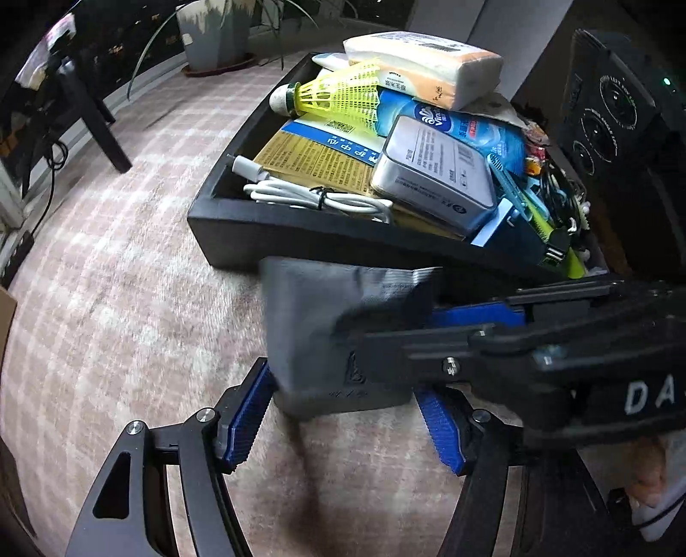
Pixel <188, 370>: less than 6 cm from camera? no
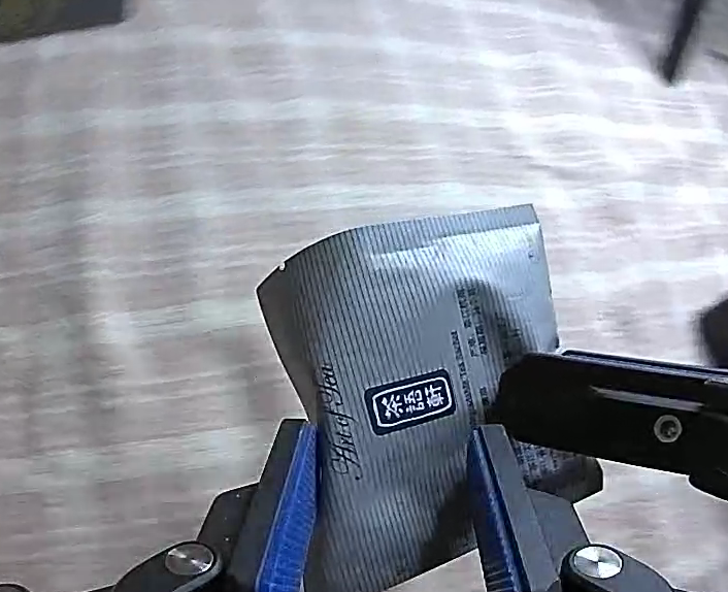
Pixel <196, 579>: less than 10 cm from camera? yes
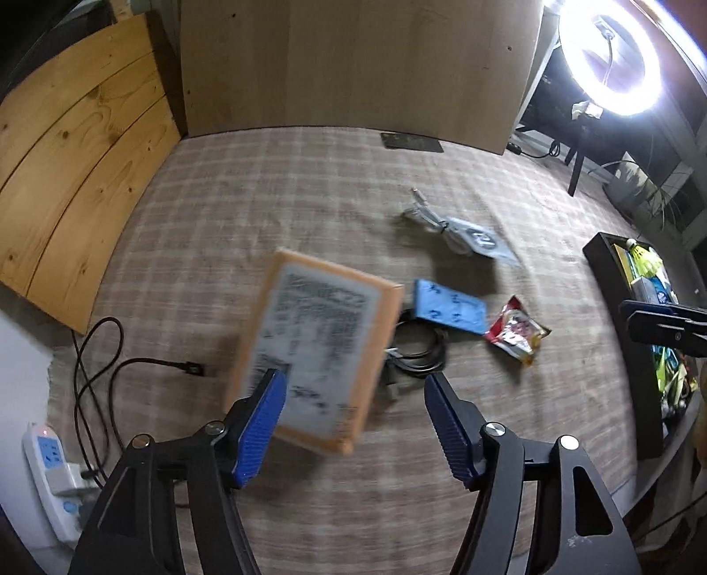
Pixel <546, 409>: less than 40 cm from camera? yes
